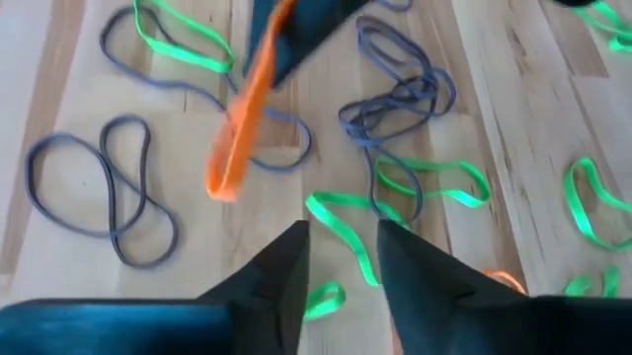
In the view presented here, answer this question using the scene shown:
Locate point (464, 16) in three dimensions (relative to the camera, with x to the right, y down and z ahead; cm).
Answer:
(12.0, -13.5, 26.0)

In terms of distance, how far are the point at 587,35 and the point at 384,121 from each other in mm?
224

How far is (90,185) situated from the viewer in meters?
0.163

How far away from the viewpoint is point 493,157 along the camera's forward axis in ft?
0.706

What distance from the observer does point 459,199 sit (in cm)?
19.7

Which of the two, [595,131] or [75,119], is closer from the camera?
[75,119]

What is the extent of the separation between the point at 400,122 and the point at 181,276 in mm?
158

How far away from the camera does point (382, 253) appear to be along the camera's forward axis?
97 millimetres

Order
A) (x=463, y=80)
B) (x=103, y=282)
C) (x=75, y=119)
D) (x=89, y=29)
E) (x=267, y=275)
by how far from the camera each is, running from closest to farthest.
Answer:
(x=267, y=275) → (x=103, y=282) → (x=75, y=119) → (x=89, y=29) → (x=463, y=80)

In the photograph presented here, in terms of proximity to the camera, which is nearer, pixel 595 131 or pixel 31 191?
pixel 31 191

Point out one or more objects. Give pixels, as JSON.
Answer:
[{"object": "orange band", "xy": [237, 138]}]

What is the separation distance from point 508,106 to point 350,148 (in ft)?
0.426

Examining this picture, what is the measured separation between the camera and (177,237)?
161mm

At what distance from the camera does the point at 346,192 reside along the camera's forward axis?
18.7 cm

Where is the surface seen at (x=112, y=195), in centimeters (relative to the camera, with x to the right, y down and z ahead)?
(-10.5, 0.8, 16.2)

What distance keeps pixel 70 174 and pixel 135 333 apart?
0.552ft

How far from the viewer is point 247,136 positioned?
0.358ft

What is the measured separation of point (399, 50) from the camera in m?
0.233
